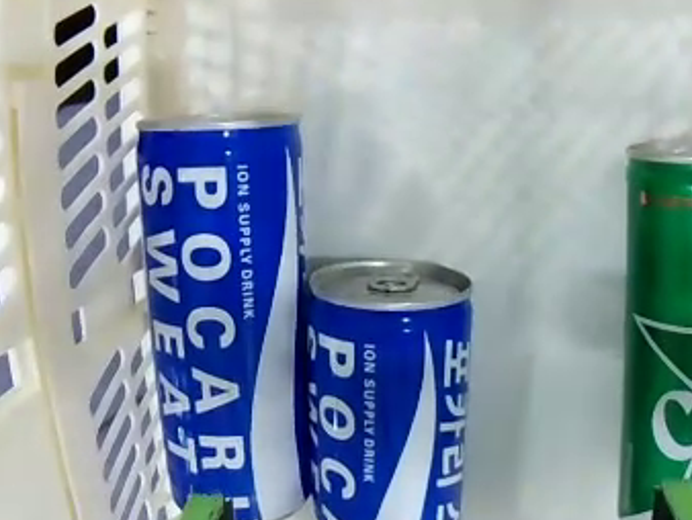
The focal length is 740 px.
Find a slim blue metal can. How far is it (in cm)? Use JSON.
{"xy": [390, 320], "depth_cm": 20.2}
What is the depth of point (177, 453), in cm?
23.0
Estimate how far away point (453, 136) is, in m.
0.241
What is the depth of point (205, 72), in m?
0.237
